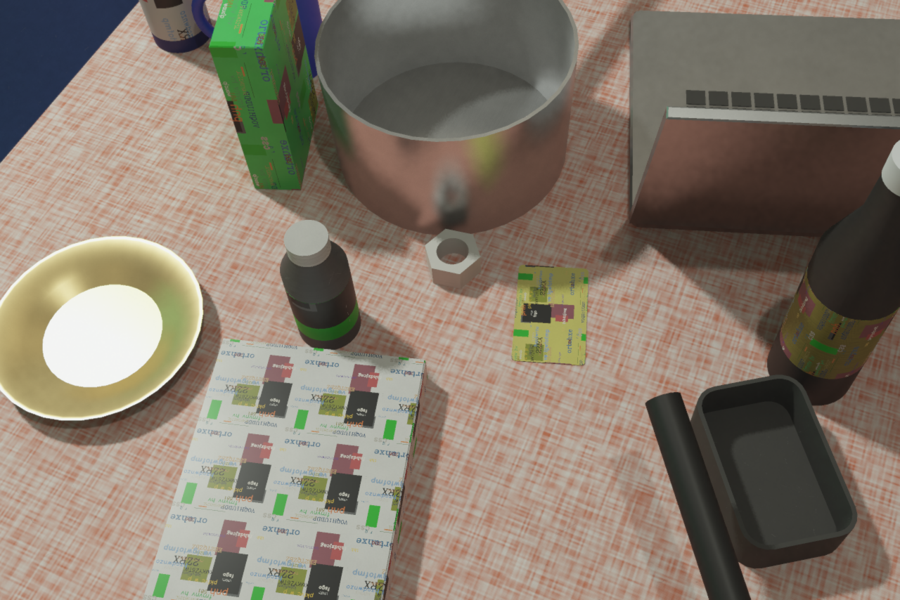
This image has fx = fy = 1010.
Seen from the camera, the plate at (97, 327) lies at a depth of 77 cm.
The box at (266, 87) lies at roughly 74 cm from the camera.
As far as I can tell, the tray at (772, 471) is 68 cm from the camera.
